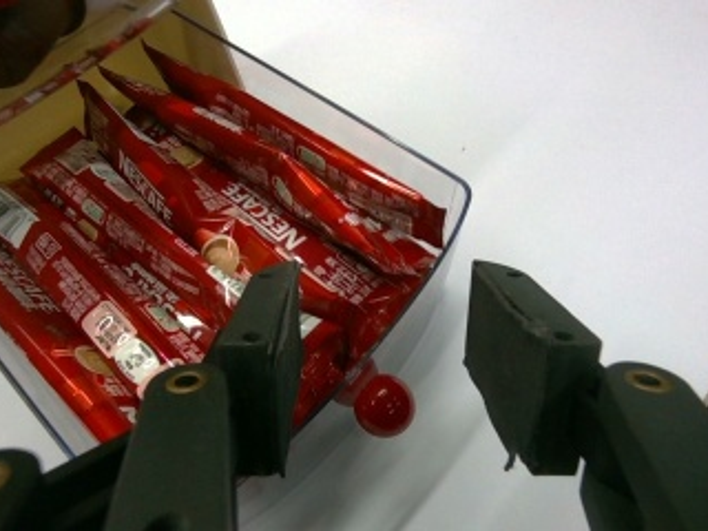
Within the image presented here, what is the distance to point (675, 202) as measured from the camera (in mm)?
198

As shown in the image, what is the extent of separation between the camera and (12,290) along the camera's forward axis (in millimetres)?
140

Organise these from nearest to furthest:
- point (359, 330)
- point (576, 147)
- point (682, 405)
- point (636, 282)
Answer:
1. point (682, 405)
2. point (359, 330)
3. point (636, 282)
4. point (576, 147)

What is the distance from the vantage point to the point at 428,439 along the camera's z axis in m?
0.161

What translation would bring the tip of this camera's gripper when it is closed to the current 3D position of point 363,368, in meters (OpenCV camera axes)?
(-0.005, 0.021, 0.019)

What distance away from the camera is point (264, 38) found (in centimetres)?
34.4

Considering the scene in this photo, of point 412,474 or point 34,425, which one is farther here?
point 34,425

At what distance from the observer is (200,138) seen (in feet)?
0.558

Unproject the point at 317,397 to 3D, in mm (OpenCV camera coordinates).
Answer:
(-10, 35, 126)

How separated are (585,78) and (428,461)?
0.213 m

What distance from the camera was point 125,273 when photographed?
0.152m

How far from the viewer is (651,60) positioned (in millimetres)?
253

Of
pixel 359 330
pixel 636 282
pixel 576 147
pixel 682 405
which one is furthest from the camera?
pixel 576 147

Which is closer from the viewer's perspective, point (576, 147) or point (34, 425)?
point (34, 425)

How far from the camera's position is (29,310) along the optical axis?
137 mm

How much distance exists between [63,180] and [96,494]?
0.451 ft

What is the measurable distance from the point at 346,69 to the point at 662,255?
20.6cm

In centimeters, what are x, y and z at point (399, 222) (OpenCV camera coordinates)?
(1.4, -1.4, 15.5)

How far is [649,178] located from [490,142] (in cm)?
7.1

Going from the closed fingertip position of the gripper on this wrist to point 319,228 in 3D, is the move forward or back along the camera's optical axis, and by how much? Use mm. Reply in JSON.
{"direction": "forward", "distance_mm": 41}

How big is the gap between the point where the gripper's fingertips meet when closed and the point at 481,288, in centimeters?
2.6

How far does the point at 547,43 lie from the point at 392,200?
0.193m

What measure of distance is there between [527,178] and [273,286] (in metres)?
0.165

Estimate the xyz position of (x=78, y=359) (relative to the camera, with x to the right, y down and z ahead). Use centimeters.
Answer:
(-7.5, 2.6, 12.9)

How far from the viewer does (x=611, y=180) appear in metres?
0.211

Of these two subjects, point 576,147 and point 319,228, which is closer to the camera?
point 319,228

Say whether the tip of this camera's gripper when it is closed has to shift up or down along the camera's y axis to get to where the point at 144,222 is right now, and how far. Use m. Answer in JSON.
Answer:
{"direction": "up", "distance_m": 0.021}
